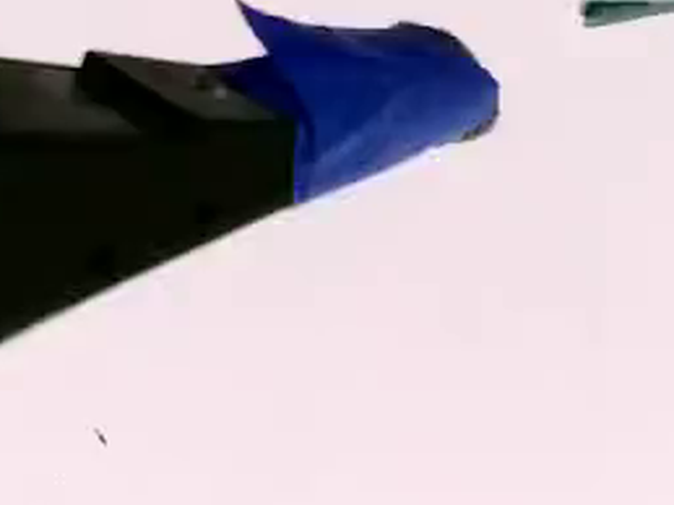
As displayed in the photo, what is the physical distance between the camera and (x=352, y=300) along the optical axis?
252mm

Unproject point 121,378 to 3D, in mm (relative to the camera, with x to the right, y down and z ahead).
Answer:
(-50, 32, 298)

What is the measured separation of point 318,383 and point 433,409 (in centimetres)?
3.3

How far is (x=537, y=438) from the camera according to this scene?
0.673 ft

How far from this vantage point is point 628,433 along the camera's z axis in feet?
0.630

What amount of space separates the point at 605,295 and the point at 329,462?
0.070 meters

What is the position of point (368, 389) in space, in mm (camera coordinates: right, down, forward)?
(7, 30, 240)

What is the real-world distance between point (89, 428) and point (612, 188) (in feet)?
0.490

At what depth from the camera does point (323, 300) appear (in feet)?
0.848

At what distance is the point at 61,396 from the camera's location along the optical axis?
0.312 meters

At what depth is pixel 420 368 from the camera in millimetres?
231

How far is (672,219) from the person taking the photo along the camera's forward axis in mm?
202

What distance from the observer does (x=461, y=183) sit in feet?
0.798

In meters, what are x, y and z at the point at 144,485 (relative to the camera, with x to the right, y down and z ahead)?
(-0.040, 0.055, 0.276)

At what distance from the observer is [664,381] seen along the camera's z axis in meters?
0.191
